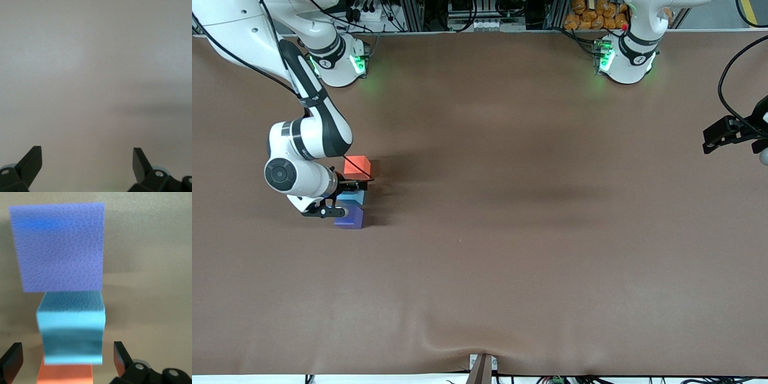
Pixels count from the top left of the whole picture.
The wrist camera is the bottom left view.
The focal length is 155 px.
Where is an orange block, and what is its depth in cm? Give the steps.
Location: (67, 374)
Edges: (39, 370), (92, 370)
Span in the image = 92 − 39 = 53 px
Real span ≈ 6.3 cm
Distance from the camera = focal length × real span ÷ span in the image = 155 × 6.3 ÷ 53 = 18.4 cm
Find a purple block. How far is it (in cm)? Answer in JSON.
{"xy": [58, 248], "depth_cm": 10.9}
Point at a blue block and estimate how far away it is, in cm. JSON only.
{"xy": [71, 328], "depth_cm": 13.5}
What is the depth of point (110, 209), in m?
0.152
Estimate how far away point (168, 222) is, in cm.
15.6
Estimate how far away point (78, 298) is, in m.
0.146
